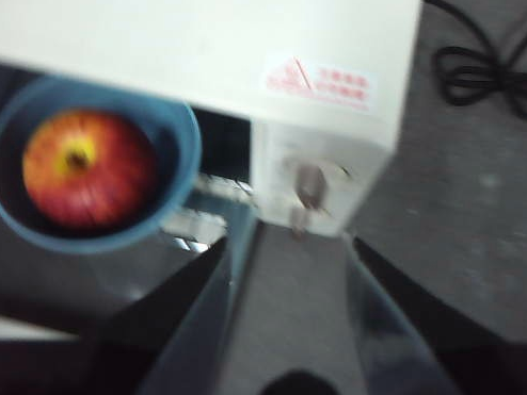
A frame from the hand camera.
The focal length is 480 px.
### Going 20 centimeters along the direction the fingers point: short of the apple located at column 89, row 167 still? True or false?
false

### Is the apple located at column 89, row 167 left or right of the gripper, and by how much?
left 11.3 centimeters

